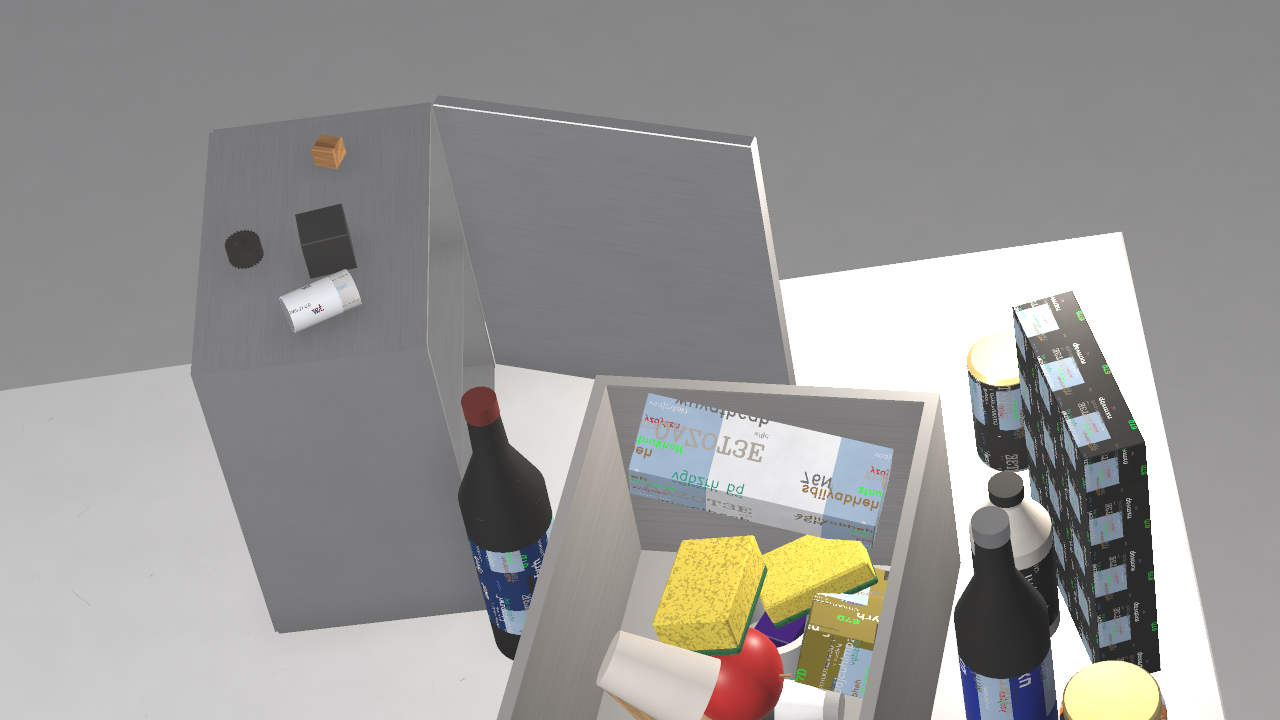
> Based on this photo, what's the distance between the bottle at (1003, 632) and the cup at (658, 677)?
0.28m
> What's the camera depth reading for the gear at (244, 249)?
3.21m
> What is the true 3D distance from the gear at (244, 249) to the block at (325, 241)?
0.08m
